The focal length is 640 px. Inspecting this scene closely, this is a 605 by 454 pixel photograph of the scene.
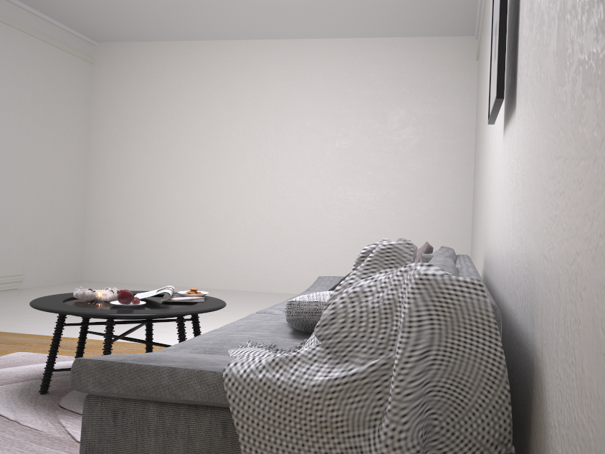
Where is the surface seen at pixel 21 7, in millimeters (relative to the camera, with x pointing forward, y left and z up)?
(7213, 3140, 2458)

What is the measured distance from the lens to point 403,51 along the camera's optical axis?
7.68m

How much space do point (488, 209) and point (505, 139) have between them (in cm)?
120

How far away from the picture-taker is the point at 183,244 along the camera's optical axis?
8.34 metres

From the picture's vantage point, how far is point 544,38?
151 cm

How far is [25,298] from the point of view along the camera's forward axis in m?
6.69

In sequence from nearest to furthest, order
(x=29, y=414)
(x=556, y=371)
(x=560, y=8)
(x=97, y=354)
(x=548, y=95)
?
(x=556, y=371) < (x=560, y=8) < (x=548, y=95) < (x=29, y=414) < (x=97, y=354)

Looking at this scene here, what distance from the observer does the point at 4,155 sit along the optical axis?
280 inches

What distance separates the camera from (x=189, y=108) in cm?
834

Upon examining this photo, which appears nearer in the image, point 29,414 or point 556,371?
point 556,371

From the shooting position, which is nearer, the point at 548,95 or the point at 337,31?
the point at 548,95

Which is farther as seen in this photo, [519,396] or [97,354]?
[97,354]

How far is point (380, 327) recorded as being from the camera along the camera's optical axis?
155 cm

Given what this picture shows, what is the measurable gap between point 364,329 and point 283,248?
6475 millimetres

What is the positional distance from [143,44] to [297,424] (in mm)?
7844

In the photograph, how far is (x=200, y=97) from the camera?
8304mm

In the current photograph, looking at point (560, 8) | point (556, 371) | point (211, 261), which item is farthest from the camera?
point (211, 261)

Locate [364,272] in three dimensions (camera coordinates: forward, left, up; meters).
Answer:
(1.75, -0.17, -0.12)

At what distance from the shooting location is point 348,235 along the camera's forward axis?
783 cm

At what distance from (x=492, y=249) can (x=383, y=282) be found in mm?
1852

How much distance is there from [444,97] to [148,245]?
4253 millimetres

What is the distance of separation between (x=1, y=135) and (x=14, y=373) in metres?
4.35

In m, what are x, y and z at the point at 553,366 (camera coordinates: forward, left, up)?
(1.20, -0.48, -0.27)
